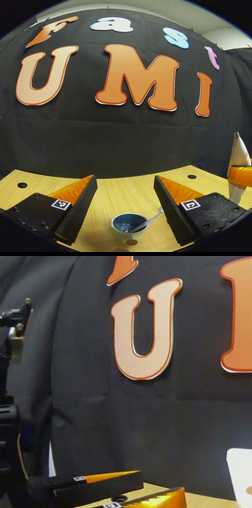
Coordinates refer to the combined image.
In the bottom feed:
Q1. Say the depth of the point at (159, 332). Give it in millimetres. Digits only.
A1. 648

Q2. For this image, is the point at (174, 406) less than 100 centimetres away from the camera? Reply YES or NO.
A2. YES.

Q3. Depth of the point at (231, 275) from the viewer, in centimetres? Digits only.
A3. 47.2

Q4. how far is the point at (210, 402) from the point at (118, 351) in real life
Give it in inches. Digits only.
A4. 15.1

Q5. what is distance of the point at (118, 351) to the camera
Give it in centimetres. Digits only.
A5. 78.9

